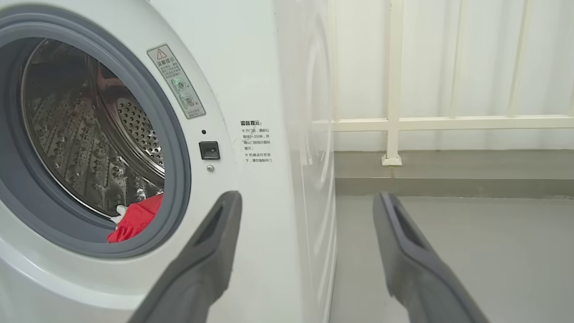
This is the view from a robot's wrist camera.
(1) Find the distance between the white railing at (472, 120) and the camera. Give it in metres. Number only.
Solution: 1.227
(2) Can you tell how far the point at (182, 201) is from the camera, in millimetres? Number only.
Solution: 429
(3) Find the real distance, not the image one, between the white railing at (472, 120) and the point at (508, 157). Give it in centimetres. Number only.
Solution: 23.0
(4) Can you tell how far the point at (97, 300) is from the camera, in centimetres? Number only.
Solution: 52.2
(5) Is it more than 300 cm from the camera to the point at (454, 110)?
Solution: no
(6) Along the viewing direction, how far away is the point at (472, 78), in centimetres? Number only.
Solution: 123.3
